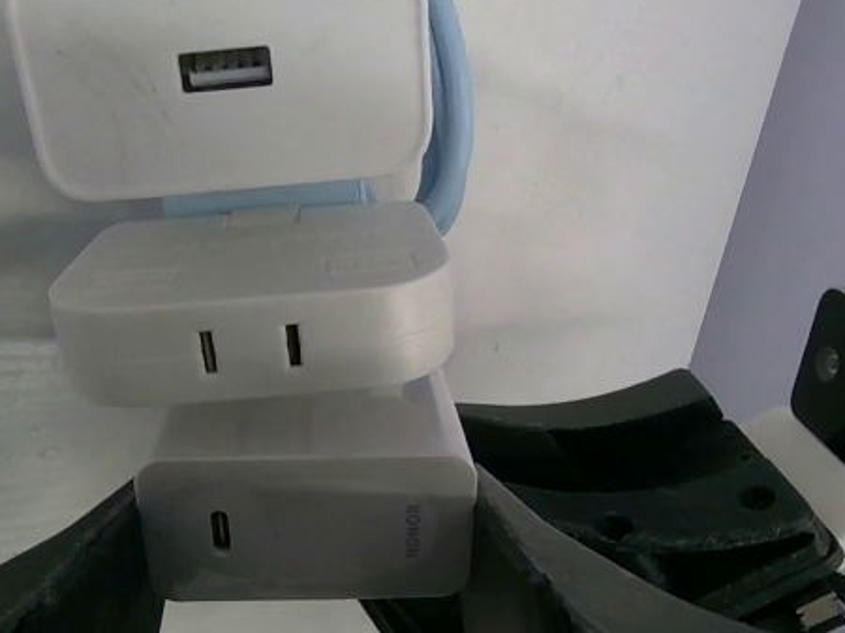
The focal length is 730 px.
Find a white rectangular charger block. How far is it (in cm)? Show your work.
Position in the image: (327, 299)
Edge pixels: (55, 321), (452, 287)
Size in the image = sqrt((452 - 55)^2 + (321 - 287)^2) = 398 px
True size: about 6.0 cm
Depth = focal length * true size / size in the image = 730 * 6.0 / 398 = 11.0 cm
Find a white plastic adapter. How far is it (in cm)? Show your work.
Position in the image: (290, 29)
Edge pixels: (21, 81), (427, 44)
Size in the image = sqrt((427 - 21)^2 + (81 - 44)^2) = 408 px
True size: about 5.9 cm
Depth = focal length * true size / size in the image = 730 * 5.9 / 408 = 10.6 cm
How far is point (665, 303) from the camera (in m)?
0.50
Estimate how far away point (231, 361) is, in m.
0.11
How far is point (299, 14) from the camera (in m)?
0.10
